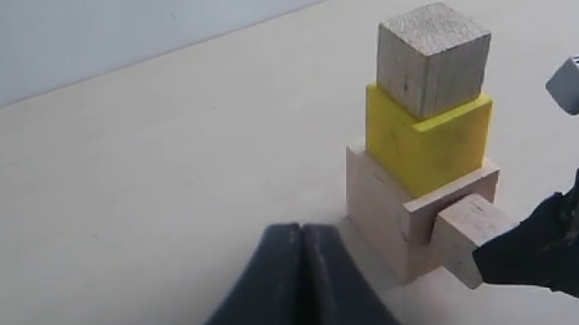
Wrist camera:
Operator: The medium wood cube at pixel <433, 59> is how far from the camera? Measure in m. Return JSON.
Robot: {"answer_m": 0.331}
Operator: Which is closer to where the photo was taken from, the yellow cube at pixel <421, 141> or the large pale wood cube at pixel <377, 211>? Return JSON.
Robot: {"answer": "yellow cube"}
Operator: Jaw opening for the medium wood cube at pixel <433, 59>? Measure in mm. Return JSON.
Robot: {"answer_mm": 71}
